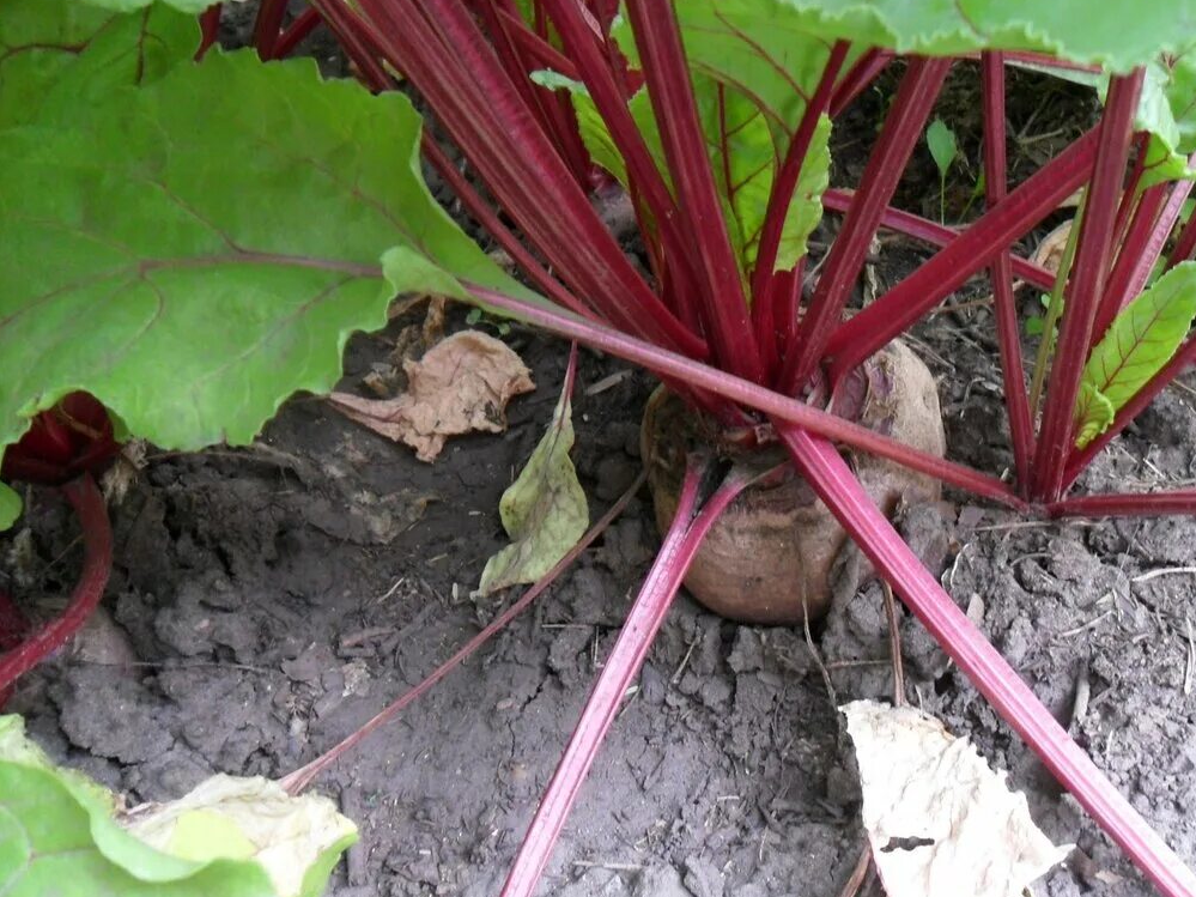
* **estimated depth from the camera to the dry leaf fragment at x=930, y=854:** 18.7 inches
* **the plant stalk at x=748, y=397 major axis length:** 7.2 inches
